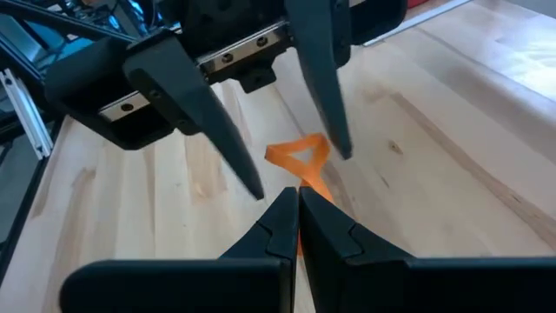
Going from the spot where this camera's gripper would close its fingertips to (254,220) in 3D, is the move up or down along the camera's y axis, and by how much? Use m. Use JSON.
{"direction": "down", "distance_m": 0.044}

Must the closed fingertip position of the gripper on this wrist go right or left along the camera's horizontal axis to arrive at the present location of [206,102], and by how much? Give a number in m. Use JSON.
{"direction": "left", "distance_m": 0.040}

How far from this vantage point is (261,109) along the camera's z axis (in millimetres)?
375

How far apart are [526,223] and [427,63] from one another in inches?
8.25

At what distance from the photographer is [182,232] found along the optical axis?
0.29 m

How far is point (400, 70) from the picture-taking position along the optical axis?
34.4cm

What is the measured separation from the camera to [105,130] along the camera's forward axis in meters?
0.15

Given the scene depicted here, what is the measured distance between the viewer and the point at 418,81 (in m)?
0.33

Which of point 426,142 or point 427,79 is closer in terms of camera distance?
point 426,142

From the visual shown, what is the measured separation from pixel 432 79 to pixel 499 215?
0.560ft

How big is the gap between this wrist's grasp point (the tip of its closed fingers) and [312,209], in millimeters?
24

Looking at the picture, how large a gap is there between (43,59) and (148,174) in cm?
34.6

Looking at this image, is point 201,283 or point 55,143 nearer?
point 201,283

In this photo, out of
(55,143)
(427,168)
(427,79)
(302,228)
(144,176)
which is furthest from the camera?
(55,143)

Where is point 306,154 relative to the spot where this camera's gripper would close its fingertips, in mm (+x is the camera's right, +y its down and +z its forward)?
(6, -19, 48)

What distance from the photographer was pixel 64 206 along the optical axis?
1.190 feet

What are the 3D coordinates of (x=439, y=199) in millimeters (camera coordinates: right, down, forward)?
(135, 37, 234)

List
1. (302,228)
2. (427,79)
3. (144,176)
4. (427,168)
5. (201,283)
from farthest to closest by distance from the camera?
(144,176), (427,79), (427,168), (302,228), (201,283)

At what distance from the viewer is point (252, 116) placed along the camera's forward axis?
0.37 m

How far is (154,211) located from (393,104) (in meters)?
0.29

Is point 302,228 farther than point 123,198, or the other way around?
point 123,198

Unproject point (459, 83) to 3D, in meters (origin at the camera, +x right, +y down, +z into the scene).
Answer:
(0.198, -0.077, 0.304)

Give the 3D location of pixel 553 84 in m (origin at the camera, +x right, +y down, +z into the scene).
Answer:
(0.267, -0.067, 0.270)

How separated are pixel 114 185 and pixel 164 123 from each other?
245 millimetres

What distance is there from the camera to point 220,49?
0.472ft

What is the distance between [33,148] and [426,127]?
22.74 inches

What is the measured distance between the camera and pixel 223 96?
16.49 inches
